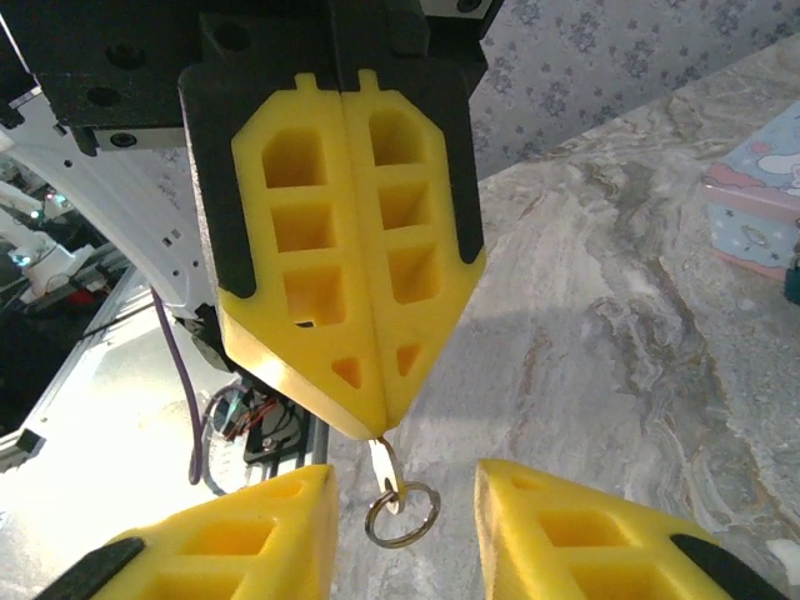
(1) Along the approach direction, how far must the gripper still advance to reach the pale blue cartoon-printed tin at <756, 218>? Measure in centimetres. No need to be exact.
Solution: 26 centimetres.
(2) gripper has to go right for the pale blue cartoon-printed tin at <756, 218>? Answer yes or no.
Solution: Yes.
